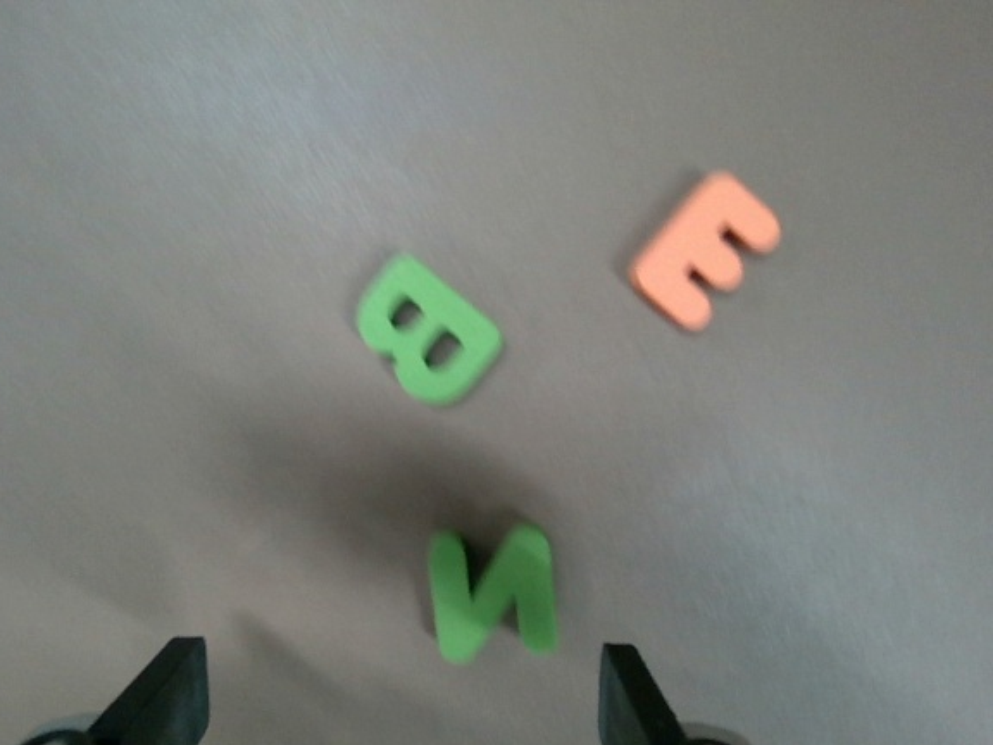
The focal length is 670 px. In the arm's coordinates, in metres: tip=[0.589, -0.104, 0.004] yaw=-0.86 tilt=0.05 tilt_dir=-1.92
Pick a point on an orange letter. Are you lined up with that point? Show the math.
Orange letter: at (692, 249)
Where the gripper would land: (406, 652)
Offset right in the image ≈ 0.070 m
Offset up in the image ≈ 0.101 m
Image right, in the arm's axes = (cos(yaw), sin(yaw)) = (cos(-0.86), sin(-0.86)) = (0.652, -0.758)
Image up, in the arm's axes = (-sin(yaw), cos(yaw)) = (0.758, 0.652)
Move = offset right · image right + offset up · image up = 0.070 · (0.652, -0.758) + 0.101 · (0.758, 0.652) = (0.122, 0.013) m
New position = tip + move = (0.589, -0.104) + (0.122, 0.013) = (0.711, -0.091) m
Length of the move = √(0.122² + 0.013²) = 0.123 m
Lined up (within 0.02 m)? 0.123 ≥ 0.02, so no
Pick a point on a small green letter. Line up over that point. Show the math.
Small green letter: at (404, 283)
Where the gripper would land: (406, 652)
Offset right in the image ≈ 0.003 m
Offset up in the image ≈ 0.094 m
Image right, in the arm's axes = (cos(yaw), sin(yaw)) = (cos(-0.86), sin(-0.86)) = (0.652, -0.758)
Image up, in the arm's axes = (-sin(yaw), cos(yaw)) = (0.758, 0.652)
Move = offset right · image right + offset up · image up = 0.003 · (0.652, -0.758) + 0.094 · (0.758, 0.652) = (0.073, 0.059) m
New position = tip + move = (0.589, -0.104) + (0.073, 0.059) = (0.662, -0.045) m
Length of the move = √(0.073² + 0.059²) = 0.094 m
Lined up before the move (within 0.02 m)? 0.094 ≥ 0.02, so no
